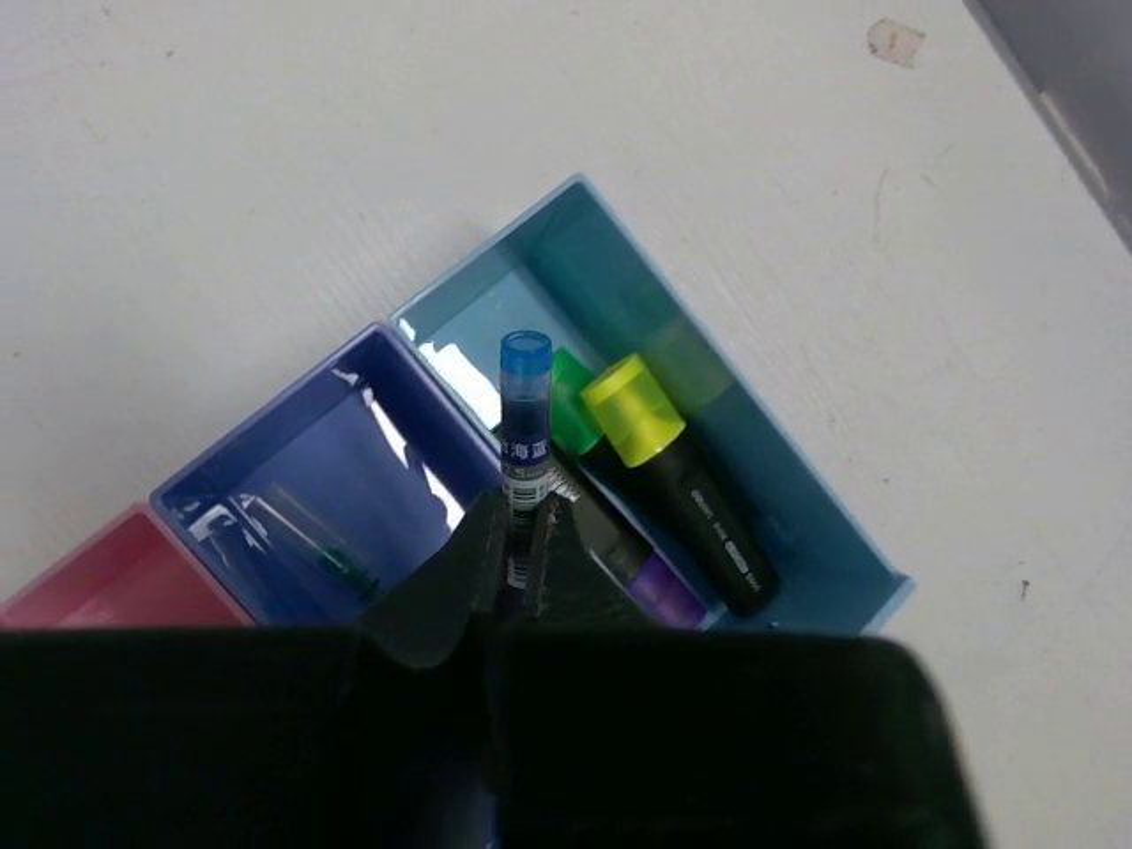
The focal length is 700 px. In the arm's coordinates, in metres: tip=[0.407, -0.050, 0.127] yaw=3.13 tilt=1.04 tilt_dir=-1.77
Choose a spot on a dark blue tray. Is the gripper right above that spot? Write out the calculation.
Dark blue tray: pixel (319, 443)
Spot straight below the gripper: (449, 512)
Offset right in the image: about -0.047 m
Offset up in the image: about 0.024 m
Image right, in the arm's axes = (cos(yaw), sin(yaw)) = (cos(3.13), sin(3.13)) = (-1.000, 0.012)
Image up, in the arm's axes = (-sin(yaw), cos(yaw)) = (-0.012, -1.000)
Move = offset right * image right + offset up * image up = -0.047 * (-1.000, 0.012) + 0.024 * (-0.012, -1.000) = (0.047, -0.025) m
Target = tip + move = (0.407, -0.050) + (0.047, -0.025) = (0.454, -0.075) m
Distance to move = sqrt(0.047^2 + (-0.025)^2) = 0.053 m
Lined up (within 0.02 m)? 0.053 >= 0.02, so no
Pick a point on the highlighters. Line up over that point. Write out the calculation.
Highlighters: pixel (681, 487)
Spot straight below the gripper: (449, 512)
Offset right in the image: about 0.078 m
Offset up in the image: about 0.009 m
Image right, in the arm's axes = (cos(yaw), sin(yaw)) = (cos(3.13), sin(3.13)) = (-1.000, 0.012)
Image up, in the arm's axes = (-sin(yaw), cos(yaw)) = (-0.012, -1.000)
Move = offset right * image right + offset up * image up = 0.078 * (-1.000, 0.012) + 0.009 * (-0.012, -1.000) = (-0.078, -0.008) m
Target = tip + move = (0.407, -0.050) + (-0.078, -0.008) = (0.329, -0.058) m
Distance to move = sqrt((-0.078)^2 + (-0.008)^2) = 0.078 m
Already lined up (within 0.02 m)? 0.078 >= 0.02, so no
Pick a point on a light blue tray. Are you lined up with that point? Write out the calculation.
Light blue tray: pixel (708, 354)
Spot straight below the gripper: (449, 512)
Offset right in the image: about 0.069 m
Offset up in the image: about 0.049 m
Image right, in the arm's axes = (cos(yaw), sin(yaw)) = (cos(3.13), sin(3.13)) = (-1.000, 0.012)
Image up, in the arm's axes = (-sin(yaw), cos(yaw)) = (-0.012, -1.000)
Move = offset right * image right + offset up * image up = 0.069 * (-1.000, 0.012) + 0.049 * (-0.012, -1.000) = (-0.070, -0.048) m
Target = tip + move = (0.407, -0.050) + (-0.070, -0.048) = (0.337, -0.098) m
Distance to move = sqrt((-0.070)^2 + (-0.048)^2) = 0.085 m
Lined up (within 0.02 m)? 0.085 >= 0.02, so no
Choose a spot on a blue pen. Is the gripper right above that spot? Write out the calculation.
Blue pen: pixel (524, 398)
Spot straight below the gripper: (449, 512)
Offset right in the image: about -0.007 m, after correcting for the viewing angle (in raw pixels, the point is right of the landing spot)
Offset up in the image: about 0.020 m
Image right, in the arm's axes = (cos(yaw), sin(yaw)) = (cos(3.13), sin(3.13)) = (-1.000, 0.012)
Image up, in the arm's axes = (-sin(yaw), cos(yaw)) = (-0.012, -1.000)
Move = offset right * image right + offset up * image up = -0.007 * (-1.000, 0.012) + 0.020 * (-0.012, -1.000) = (0.007, -0.020) m
Target = tip + move = (0.407, -0.050) + (0.007, -0.020) = (0.414, -0.070) m
Distance to move = sqrt(0.007^2 + (-0.020)^2) = 0.021 m
Lined up (within 0.02 m)? 0.021 >= 0.02, so no
